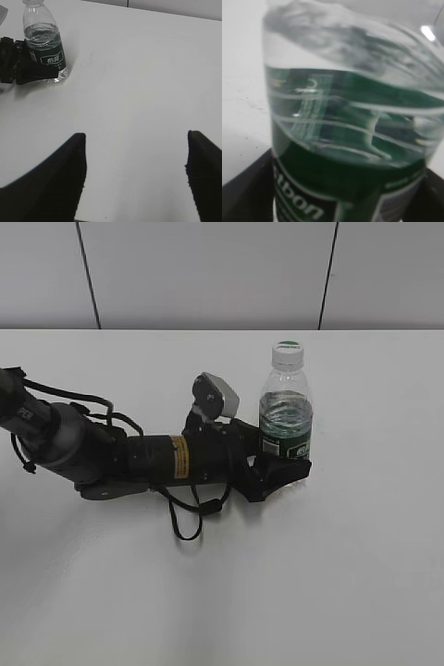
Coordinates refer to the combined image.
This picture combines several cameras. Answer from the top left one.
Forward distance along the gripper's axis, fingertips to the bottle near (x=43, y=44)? 0.296 metres.
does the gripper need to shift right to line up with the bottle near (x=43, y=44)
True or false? False.
